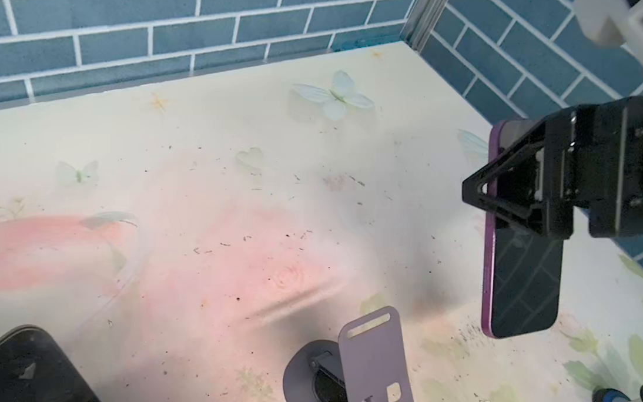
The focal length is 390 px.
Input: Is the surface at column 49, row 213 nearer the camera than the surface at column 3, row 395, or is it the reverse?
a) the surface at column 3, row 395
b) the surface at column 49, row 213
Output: a) the surface at column 3, row 395
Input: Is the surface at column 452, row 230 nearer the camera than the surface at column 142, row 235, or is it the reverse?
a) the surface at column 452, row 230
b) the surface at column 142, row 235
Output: b) the surface at column 142, row 235
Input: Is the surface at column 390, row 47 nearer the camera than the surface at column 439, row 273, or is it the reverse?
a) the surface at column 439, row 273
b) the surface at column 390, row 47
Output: a) the surface at column 439, row 273
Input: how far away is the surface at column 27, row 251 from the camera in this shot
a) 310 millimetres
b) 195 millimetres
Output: a) 310 millimetres
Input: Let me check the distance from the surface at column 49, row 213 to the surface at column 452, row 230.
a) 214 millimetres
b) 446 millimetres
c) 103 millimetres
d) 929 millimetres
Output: b) 446 millimetres
